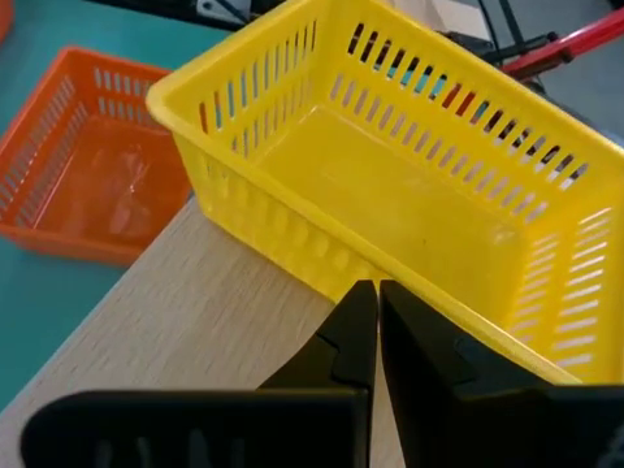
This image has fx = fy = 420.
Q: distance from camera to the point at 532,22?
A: 2.198 m
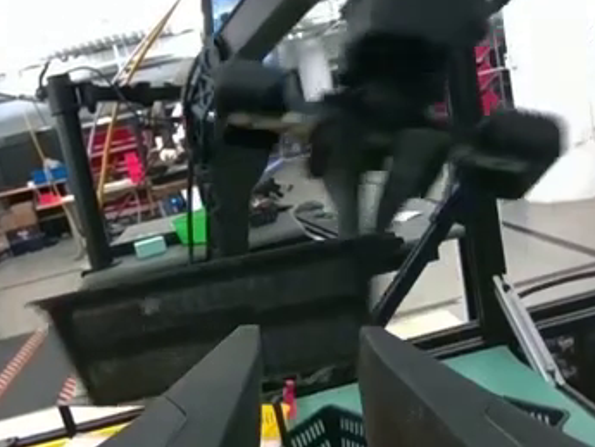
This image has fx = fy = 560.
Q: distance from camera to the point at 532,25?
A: 3.762 m
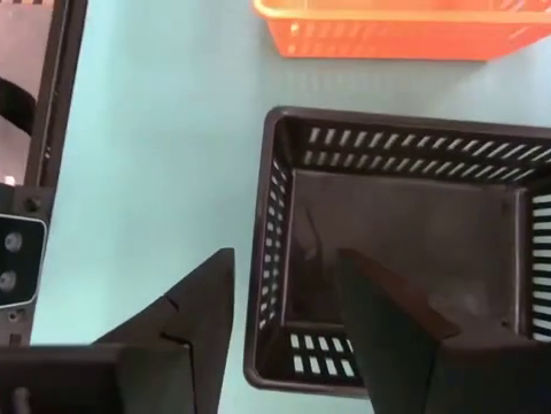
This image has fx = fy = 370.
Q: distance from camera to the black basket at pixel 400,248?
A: 0.199 m
